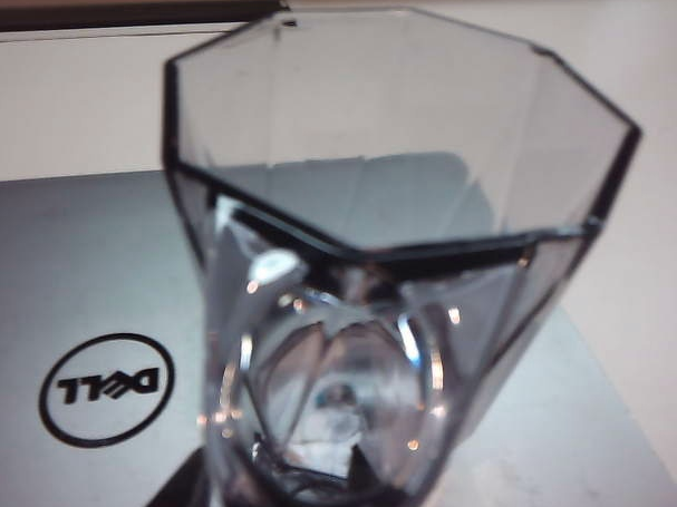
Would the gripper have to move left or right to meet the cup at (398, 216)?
right

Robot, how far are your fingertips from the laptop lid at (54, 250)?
15 cm

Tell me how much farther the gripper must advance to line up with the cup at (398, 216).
14 cm

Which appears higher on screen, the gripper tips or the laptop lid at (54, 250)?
the laptop lid at (54, 250)

